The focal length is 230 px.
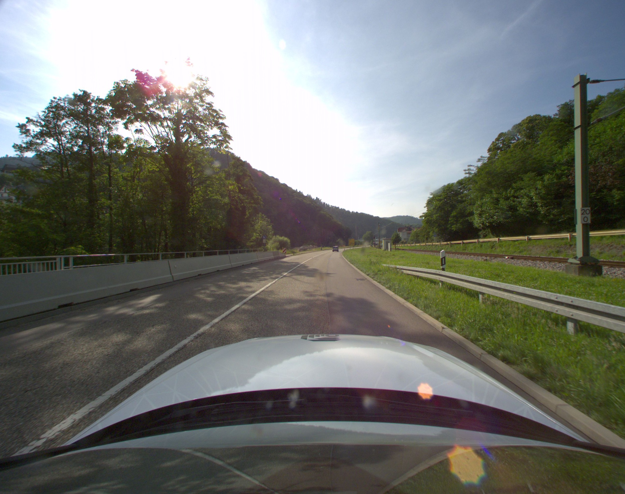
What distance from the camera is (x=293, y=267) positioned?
57.6ft

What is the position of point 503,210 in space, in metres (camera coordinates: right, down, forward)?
(21.24, -3.98, 26.61)

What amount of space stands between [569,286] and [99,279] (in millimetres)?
13729

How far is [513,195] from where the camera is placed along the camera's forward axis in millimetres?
28248

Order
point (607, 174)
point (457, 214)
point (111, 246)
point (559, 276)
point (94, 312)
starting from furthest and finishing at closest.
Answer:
point (457, 214)
point (607, 174)
point (111, 246)
point (559, 276)
point (94, 312)

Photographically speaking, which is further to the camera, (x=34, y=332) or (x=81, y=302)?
(x=81, y=302)

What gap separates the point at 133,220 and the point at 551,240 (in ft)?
120

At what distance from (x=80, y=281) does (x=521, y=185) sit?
128 ft

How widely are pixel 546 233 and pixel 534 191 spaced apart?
437 centimetres

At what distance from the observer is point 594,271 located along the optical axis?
895 cm

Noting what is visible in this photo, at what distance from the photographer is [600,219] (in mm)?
21667

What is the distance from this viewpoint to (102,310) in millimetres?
5944

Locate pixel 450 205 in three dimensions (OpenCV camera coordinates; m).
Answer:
(26.80, -7.84, 46.86)

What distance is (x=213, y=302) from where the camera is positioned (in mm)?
6542

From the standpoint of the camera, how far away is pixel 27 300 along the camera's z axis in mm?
5044

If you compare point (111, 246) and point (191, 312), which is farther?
point (111, 246)

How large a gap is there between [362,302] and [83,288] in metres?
7.47

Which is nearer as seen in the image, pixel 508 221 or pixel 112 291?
pixel 112 291

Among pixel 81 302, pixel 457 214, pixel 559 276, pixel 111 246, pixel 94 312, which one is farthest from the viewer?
pixel 457 214

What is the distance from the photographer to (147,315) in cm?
528

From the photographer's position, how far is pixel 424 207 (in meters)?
52.7

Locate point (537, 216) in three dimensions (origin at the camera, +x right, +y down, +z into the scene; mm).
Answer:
(22878, -2994, 24254)

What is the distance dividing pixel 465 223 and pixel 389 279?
1590 inches
